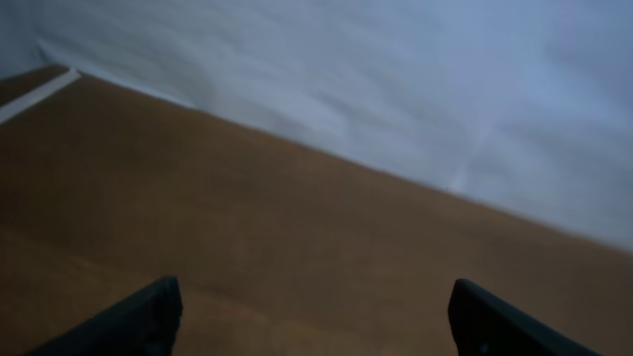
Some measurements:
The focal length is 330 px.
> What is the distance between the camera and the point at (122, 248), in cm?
34.7
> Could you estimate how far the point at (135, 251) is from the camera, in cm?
34.9
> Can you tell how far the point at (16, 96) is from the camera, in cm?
49.2
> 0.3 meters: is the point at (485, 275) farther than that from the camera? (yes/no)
Yes.
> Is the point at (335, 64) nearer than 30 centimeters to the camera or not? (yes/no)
No.
